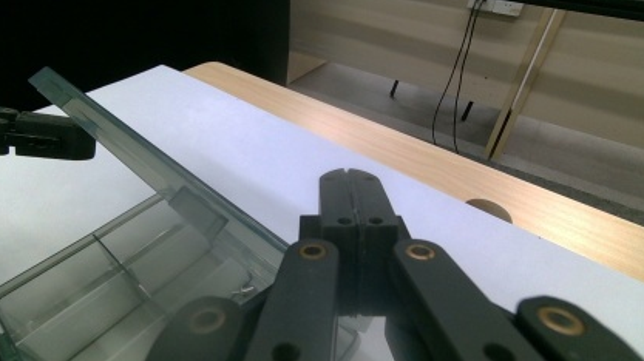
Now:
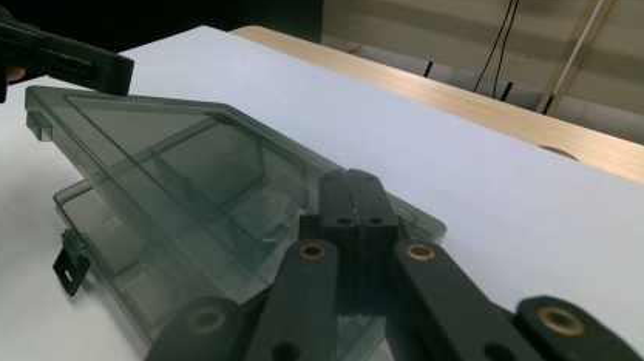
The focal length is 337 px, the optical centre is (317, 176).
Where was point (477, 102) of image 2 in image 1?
[425, 151]
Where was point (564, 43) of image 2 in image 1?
[517, 67]
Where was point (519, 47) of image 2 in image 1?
[477, 69]
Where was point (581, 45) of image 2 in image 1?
[531, 69]
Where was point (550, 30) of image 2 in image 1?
[504, 54]
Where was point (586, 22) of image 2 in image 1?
[534, 48]
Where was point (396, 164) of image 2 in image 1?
hidden
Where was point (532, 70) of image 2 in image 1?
[489, 90]
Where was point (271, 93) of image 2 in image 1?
[225, 147]
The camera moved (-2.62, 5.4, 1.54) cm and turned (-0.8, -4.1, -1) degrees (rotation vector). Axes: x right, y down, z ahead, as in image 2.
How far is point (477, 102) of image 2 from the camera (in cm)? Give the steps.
Same point in image 1: (425, 151)
Lens distortion: small
With the camera's turn undone = (425, 151) rotated by (0.8, 4.1, 1) degrees = (453, 148)
Shift in y = 148 − 102 = 46 px
Pixels from centre = 148 − 176 = -28 px
Depth = (focal length × move down − pixels from centre × move ahead) / shift = (337 × 5.4 − (-28) × 1.54) / 46 = (1819.8 − (-43.12)) / 46 = 1862.92 / 46 = 40.5 cm
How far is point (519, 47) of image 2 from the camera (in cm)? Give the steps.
Same point in image 1: (477, 69)
Lens distortion: small
With the camera's turn undone = (477, 69) rotated by (0.8, 4.1, 1) degrees = (510, 63)
Shift in y = 63 − 47 = 16 px
Pixels from centre = 63 − 176 = -113 px
Depth = (focal length × move down − pixels from centre × move ahead) / shift = (337 × 5.4 − (-113) × 1.54) / 16 = (1819.8 − (-174.02)) / 16 = 1993.82 / 16 = 124.6 cm
